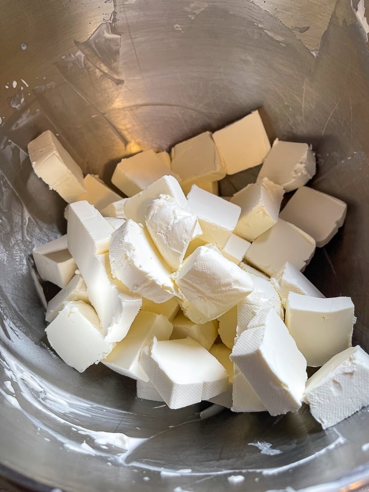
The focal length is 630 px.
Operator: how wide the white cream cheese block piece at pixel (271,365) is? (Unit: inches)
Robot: 1.0in
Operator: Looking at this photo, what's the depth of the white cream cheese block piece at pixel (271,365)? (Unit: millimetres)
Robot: 252mm
